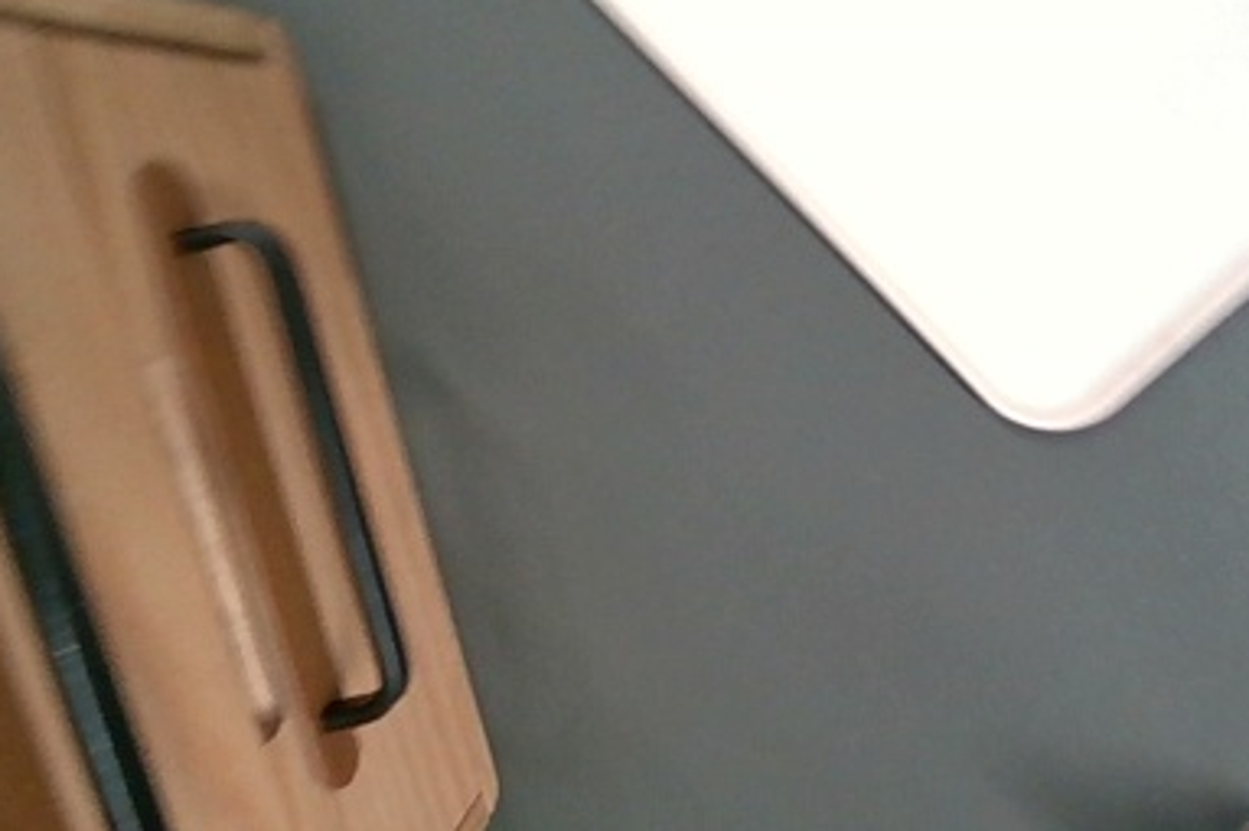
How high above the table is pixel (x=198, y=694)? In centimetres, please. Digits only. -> 20
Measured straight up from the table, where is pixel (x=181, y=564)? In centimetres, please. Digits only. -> 18
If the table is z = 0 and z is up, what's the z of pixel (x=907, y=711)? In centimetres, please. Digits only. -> 0
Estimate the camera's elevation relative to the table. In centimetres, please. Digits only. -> 50
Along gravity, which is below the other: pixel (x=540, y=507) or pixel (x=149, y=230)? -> pixel (x=540, y=507)
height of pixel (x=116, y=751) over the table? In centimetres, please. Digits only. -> 28
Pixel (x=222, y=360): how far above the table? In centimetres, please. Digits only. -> 13
